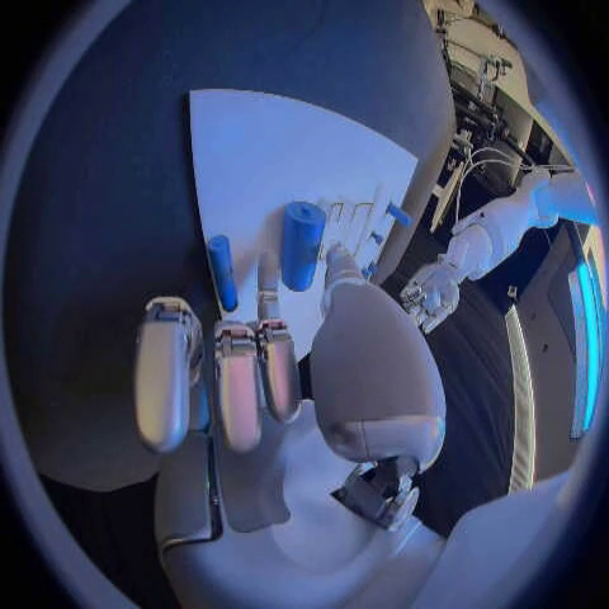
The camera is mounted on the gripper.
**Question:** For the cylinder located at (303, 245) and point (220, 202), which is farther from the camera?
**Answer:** cylinder located at (303, 245)

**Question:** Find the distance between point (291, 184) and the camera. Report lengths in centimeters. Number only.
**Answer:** 12.2

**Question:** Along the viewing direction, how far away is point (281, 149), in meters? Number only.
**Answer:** 0.098

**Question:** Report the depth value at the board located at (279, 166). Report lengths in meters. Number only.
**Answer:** 0.106

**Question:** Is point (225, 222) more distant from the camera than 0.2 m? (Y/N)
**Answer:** N

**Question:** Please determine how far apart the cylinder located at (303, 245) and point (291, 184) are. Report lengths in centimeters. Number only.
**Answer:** 4.1

